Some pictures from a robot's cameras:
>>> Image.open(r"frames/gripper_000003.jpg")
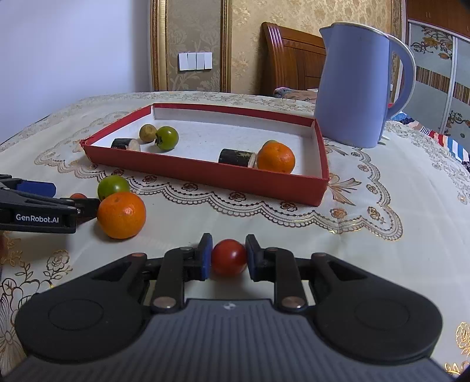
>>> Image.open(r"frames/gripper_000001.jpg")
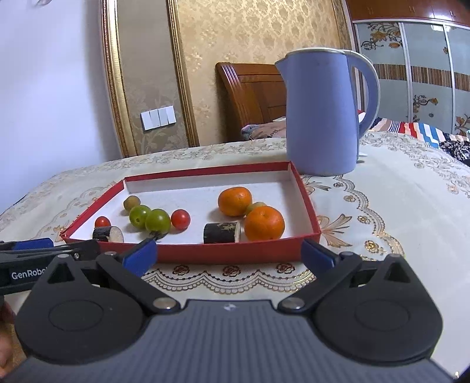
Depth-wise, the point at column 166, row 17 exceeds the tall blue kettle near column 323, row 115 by 0.522 metres.
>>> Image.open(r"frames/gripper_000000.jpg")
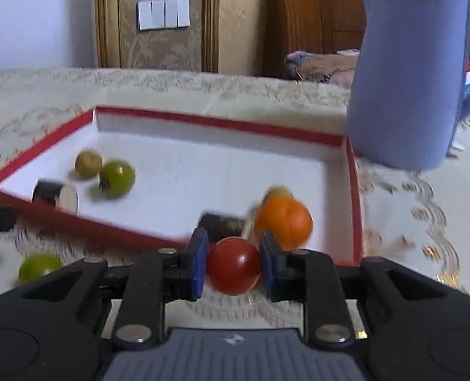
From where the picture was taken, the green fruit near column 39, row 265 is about 0.195 metres away.
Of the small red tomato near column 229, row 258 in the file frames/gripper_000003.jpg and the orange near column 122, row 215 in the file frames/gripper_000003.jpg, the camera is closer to the small red tomato.
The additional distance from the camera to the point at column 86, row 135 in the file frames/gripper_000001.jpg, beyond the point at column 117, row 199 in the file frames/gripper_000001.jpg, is 0.509 metres.
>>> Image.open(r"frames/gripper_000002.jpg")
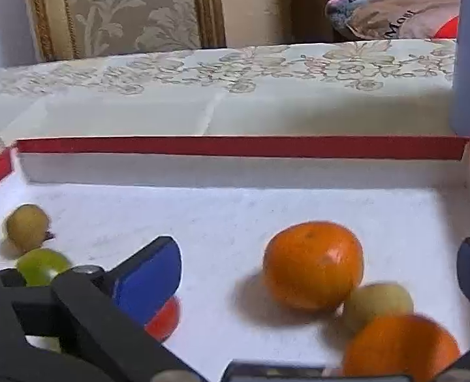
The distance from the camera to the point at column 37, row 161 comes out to 0.336 metres.
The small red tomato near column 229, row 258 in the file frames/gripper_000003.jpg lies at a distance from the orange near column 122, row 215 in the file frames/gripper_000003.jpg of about 0.095 metres.
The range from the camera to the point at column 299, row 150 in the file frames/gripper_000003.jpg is 0.312 metres.
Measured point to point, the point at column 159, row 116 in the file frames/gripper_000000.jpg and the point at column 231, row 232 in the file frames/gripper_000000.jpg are 0.220 metres apart.
